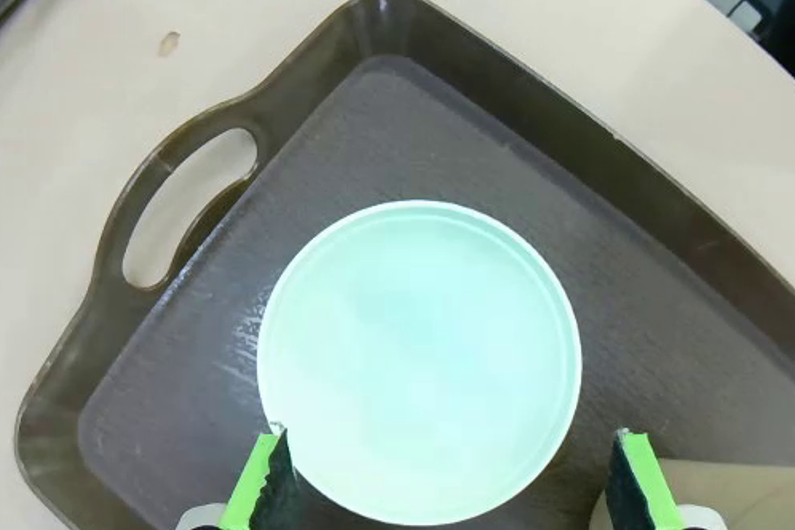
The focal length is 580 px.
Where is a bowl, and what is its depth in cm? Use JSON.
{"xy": [422, 361], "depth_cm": 21.5}
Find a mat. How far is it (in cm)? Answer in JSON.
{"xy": [692, 316], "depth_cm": 26.4}
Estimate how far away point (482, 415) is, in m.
0.210
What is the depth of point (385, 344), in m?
0.214
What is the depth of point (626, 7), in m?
0.296
